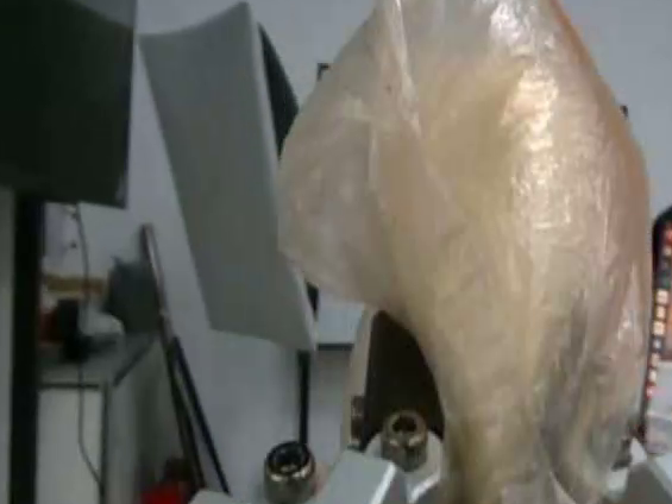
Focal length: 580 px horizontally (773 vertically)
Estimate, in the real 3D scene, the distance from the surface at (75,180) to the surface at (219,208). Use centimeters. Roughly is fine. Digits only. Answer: 63
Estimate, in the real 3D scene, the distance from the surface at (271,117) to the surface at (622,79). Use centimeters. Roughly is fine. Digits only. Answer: 224
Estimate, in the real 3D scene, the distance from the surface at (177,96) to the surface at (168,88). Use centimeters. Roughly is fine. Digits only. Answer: 4
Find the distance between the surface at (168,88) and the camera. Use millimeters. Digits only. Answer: 1738
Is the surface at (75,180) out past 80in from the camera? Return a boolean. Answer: false
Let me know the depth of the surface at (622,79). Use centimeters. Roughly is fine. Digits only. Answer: 295
